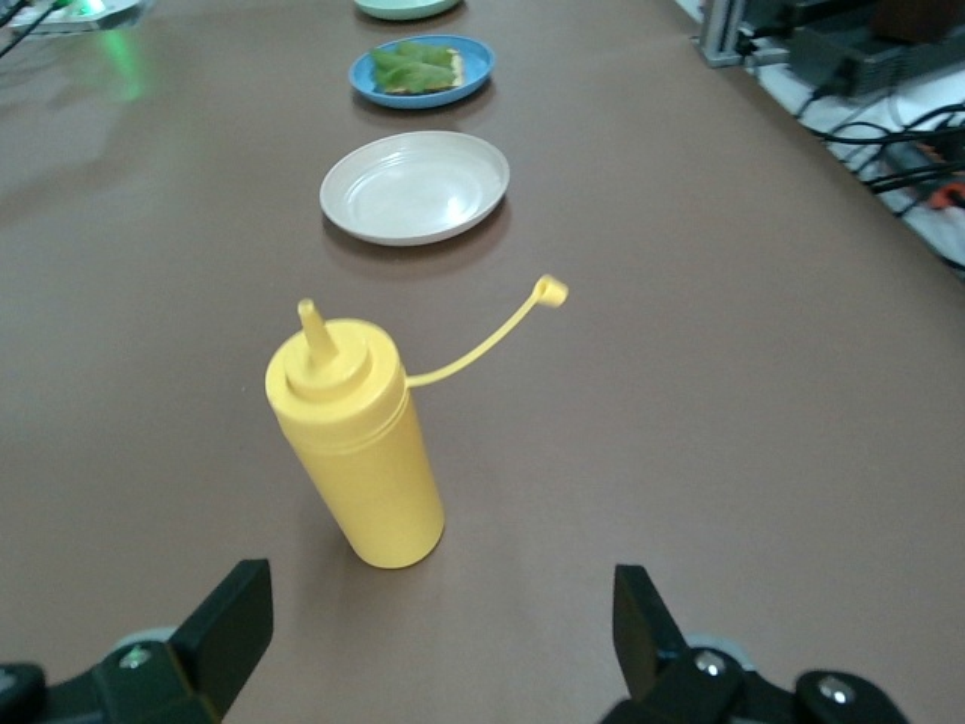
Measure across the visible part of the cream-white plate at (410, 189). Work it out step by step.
Real size ≈ 19.7 cm
Edge pixels: (321, 188), (505, 188)
Size in pixels = 505 − 321 = 184 px
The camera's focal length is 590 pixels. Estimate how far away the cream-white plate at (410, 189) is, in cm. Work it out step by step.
Distance from the camera = focal length × real size ÷ size in pixels = 590 × 19.7 ÷ 184 = 63.2 cm
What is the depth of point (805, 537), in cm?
35.8
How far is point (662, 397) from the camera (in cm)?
43.5
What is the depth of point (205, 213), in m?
0.642
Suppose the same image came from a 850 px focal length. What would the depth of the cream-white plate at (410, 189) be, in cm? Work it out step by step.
Distance from the camera = focal length × real size ÷ size in pixels = 850 × 19.7 ÷ 184 = 91.0 cm
